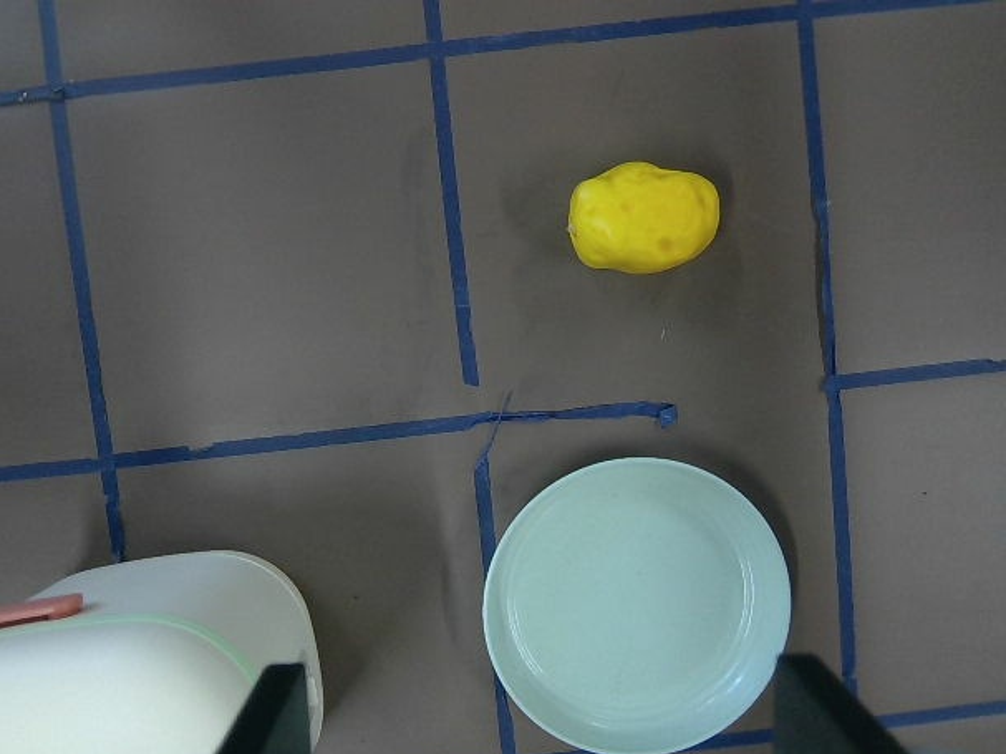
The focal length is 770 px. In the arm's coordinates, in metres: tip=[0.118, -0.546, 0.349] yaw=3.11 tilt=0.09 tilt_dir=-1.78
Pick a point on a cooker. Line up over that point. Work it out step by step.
Cooker: at (130, 680)
Going straight down, the gripper lands at: (491, 473)
Gap right in the image ≈ -0.165 m
Gap up in the image ≈ -0.067 m
Image right, in the arm's axes = (cos(yaw), sin(yaw)) = (cos(3.11), sin(3.11)) = (-1.000, 0.032)
Image up, in the arm's axes = (-sin(yaw), cos(yaw)) = (-0.032, -1.000)
Move = gap right × image right + gap up × image up = -0.165 × (-1.000, 0.032) + (-0.067) × (-0.032, -1.000) = (0.167, 0.062) m
Goal = tip + move = (0.118, -0.546) + (0.167, 0.062) = (0.285, -0.484) m
Distance to move = √(0.167² + 0.062²) = 0.178 m
Lined up before the move (within 0.02 m)? 0.178 ≥ 0.02, so no
